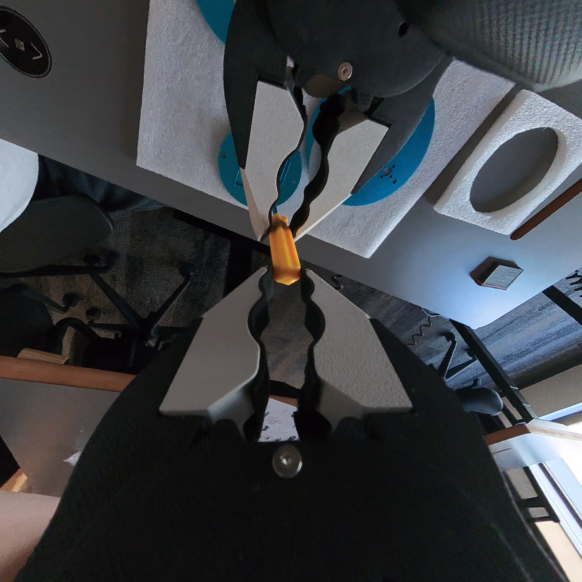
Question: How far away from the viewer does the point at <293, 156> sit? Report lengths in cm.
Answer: Estimated at 23 centimeters.

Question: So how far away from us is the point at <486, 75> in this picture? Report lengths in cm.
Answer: Depth: 21 centimeters.

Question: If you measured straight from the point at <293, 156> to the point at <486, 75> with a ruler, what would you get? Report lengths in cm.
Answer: roughly 17 centimeters

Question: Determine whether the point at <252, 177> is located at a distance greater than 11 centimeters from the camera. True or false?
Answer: True.

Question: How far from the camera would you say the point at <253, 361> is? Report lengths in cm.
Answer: Approximately 8 centimeters.

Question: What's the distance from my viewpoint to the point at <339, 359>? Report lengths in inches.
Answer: Depth: 3 inches.

